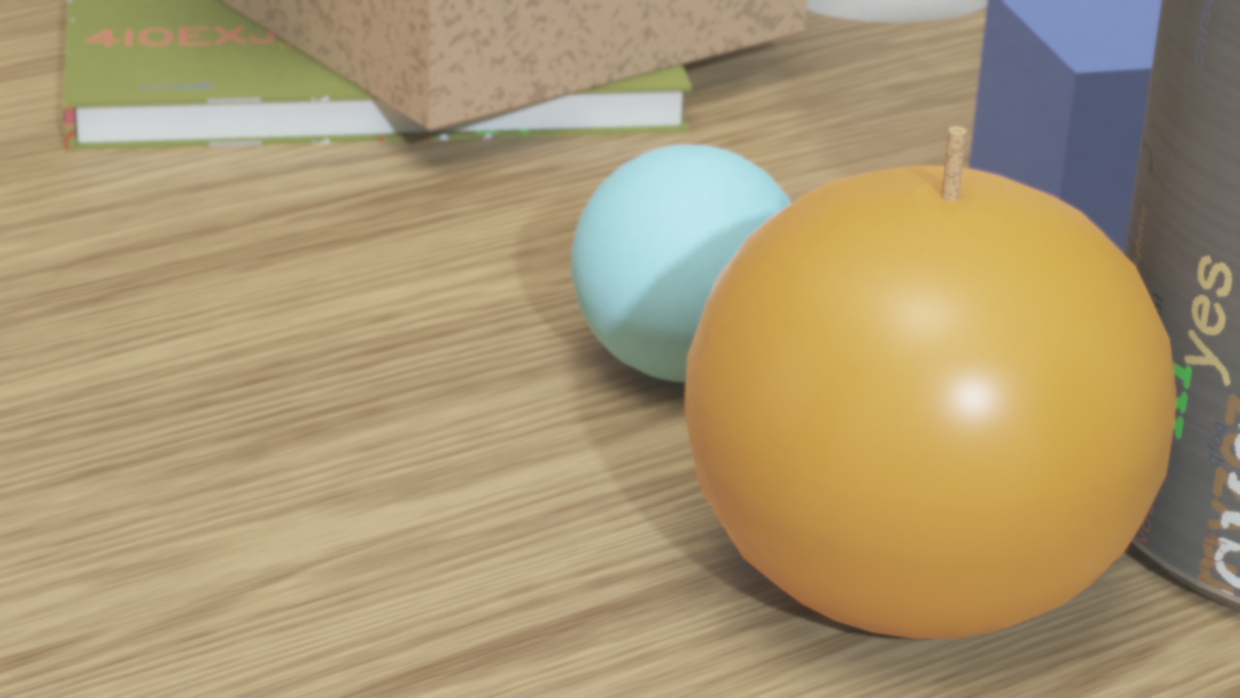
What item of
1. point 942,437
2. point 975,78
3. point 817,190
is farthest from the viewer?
point 975,78

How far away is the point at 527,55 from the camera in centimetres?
52.8

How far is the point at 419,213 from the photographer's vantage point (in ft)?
1.682

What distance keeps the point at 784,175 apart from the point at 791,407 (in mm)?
177

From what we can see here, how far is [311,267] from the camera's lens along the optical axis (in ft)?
1.611

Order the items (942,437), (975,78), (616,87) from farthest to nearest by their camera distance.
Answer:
(975,78), (616,87), (942,437)

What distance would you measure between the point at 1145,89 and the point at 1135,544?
10.4 cm

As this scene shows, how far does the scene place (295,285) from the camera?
0.485 meters

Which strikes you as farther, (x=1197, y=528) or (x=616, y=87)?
(x=616, y=87)

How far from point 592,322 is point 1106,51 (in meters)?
0.111

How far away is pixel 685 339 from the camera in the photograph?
17.29 inches

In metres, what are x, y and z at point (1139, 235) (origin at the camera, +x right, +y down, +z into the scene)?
(0.077, -0.017, 0.401)

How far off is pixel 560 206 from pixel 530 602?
136 mm

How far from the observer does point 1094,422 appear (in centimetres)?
36.1

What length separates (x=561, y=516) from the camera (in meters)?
0.420

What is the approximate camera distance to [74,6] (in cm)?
57.0

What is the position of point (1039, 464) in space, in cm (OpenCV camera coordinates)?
(5.6, 1.5, 35.9)

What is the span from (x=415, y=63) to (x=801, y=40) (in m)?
0.114

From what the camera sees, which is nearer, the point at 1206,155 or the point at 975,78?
the point at 1206,155

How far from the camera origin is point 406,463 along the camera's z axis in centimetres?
43.2

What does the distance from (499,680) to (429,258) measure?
0.436ft

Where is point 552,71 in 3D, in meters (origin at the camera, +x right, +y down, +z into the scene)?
(-0.013, -0.055, 0.534)
